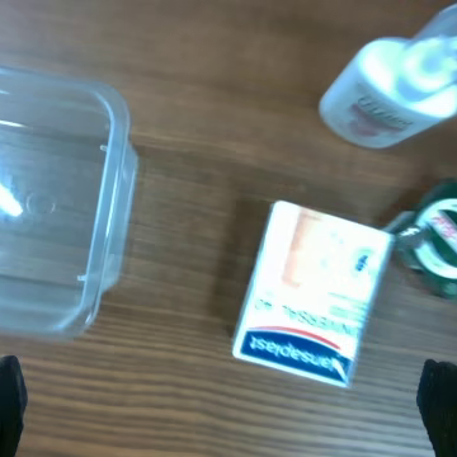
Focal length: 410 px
Does the gripper lie to the right of the small white-capped bottle at (397,90) in the frame?
no
which vertical way in the frame should the gripper move to line up with the small white-capped bottle at (397,90)?
up
